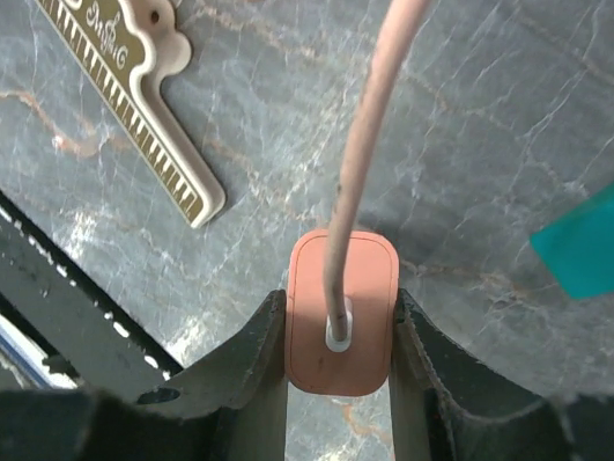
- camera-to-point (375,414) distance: 19 centimetres
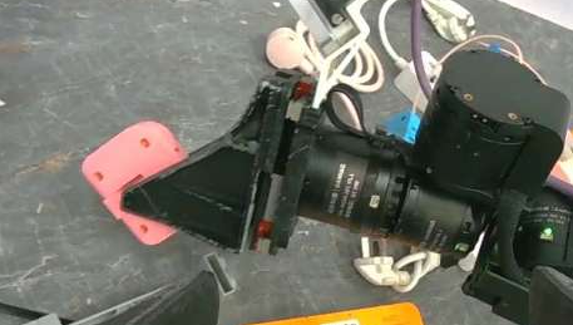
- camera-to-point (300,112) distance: 28 centimetres
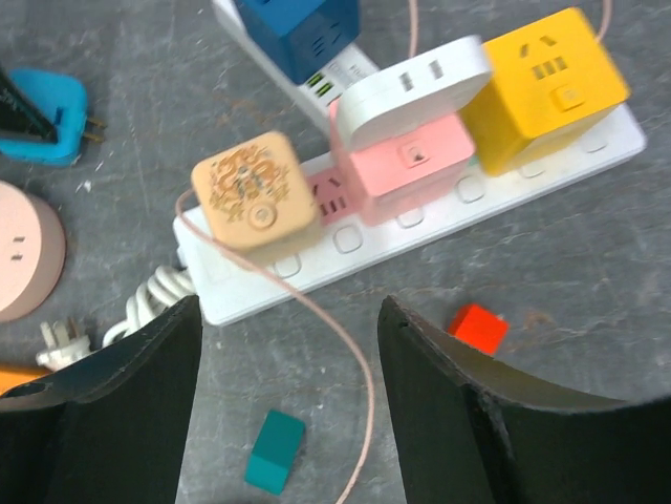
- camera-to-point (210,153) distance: 33 centimetres
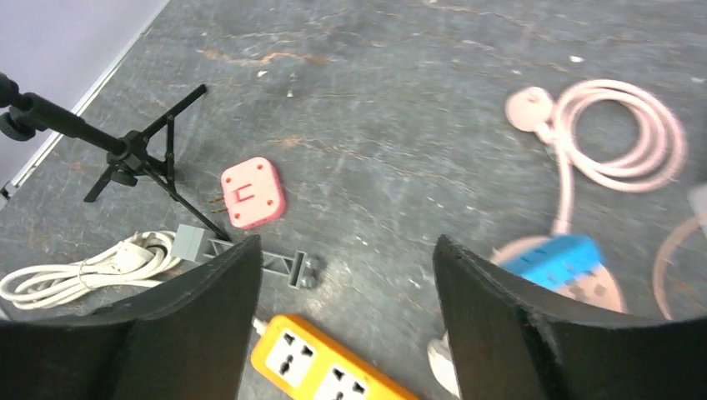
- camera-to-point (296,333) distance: 30 centimetres
